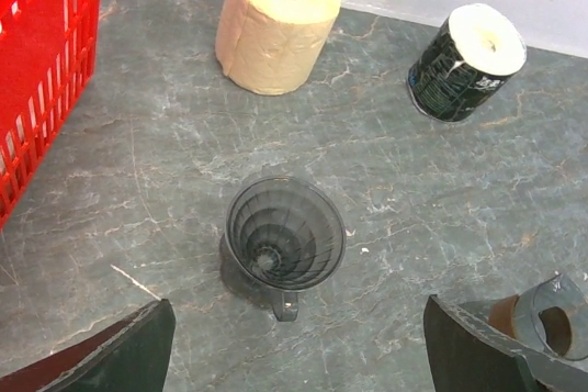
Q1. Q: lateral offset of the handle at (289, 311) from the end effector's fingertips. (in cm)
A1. I'd say 1.2 cm to the left.

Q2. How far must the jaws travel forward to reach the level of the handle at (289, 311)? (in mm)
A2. Roughly 156 mm.

